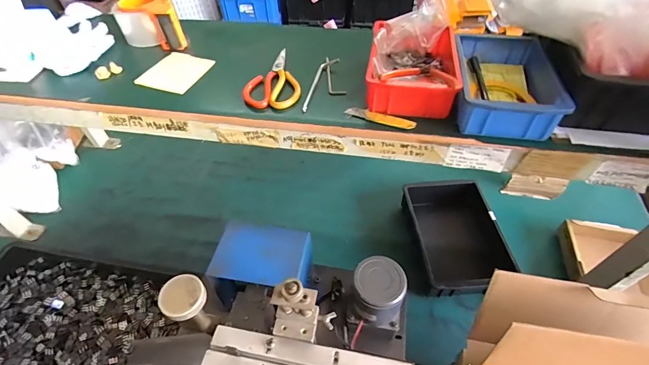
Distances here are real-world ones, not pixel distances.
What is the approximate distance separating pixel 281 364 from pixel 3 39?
69.5cm

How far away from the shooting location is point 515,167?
19.61 inches

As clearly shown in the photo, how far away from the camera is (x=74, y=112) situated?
0.576 meters

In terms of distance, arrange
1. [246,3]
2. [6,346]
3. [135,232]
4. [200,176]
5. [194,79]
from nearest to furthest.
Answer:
[194,79] → [6,346] → [135,232] → [200,176] → [246,3]

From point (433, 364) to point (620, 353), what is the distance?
364 mm

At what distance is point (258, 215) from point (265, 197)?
54 millimetres

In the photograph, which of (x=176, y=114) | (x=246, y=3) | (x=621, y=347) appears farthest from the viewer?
(x=246, y=3)

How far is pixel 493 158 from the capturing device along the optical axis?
0.498 m

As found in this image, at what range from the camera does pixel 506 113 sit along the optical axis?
44.7cm

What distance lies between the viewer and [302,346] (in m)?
0.430

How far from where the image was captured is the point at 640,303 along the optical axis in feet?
1.428

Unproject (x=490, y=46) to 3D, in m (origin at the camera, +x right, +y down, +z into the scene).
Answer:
(0.270, -0.222, 0.555)

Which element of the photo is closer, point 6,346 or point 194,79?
point 194,79

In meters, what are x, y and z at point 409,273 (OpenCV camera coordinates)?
(0.204, 0.218, 0.816)

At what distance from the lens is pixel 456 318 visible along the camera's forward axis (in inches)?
30.14

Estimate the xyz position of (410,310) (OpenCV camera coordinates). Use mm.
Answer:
(193, 286, 760)

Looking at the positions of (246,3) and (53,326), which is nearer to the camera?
(53,326)

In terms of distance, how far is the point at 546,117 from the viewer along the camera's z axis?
432 millimetres

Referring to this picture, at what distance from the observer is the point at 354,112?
519 mm

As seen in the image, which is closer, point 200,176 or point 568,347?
point 568,347

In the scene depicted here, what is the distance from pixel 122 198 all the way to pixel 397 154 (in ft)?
2.841

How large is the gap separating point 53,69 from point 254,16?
2.101 meters

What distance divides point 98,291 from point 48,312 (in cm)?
10.1
